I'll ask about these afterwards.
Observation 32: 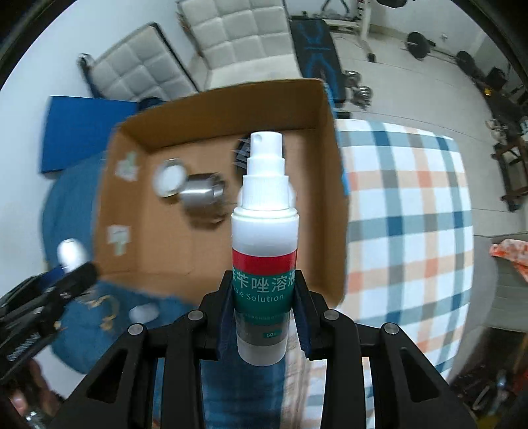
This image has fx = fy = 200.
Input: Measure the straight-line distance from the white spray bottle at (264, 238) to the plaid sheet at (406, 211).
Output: 272mm
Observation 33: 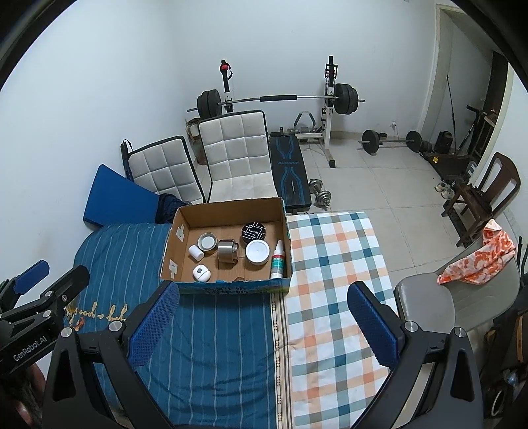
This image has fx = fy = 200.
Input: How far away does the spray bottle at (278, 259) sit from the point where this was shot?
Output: 541mm
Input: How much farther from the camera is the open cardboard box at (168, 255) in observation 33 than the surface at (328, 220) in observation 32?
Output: 275mm
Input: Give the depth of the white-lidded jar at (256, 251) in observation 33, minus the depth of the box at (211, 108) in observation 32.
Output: 306mm
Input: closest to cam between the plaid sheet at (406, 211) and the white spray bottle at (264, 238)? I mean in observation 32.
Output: The white spray bottle
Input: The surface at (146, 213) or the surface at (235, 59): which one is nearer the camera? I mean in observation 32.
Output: The surface at (146, 213)
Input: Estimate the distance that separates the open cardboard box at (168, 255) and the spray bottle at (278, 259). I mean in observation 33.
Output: 300mm
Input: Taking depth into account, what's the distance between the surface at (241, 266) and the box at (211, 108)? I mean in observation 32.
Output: 239mm
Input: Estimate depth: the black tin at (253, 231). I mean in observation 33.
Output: 602mm
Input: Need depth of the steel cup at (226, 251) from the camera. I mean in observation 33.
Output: 543mm
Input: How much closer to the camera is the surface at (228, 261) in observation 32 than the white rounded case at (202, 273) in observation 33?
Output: 254mm
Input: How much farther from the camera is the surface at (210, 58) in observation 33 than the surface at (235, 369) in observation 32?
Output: 1141mm
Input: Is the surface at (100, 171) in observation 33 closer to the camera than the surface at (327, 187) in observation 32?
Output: No
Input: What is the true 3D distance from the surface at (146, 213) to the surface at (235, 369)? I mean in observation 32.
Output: 307mm
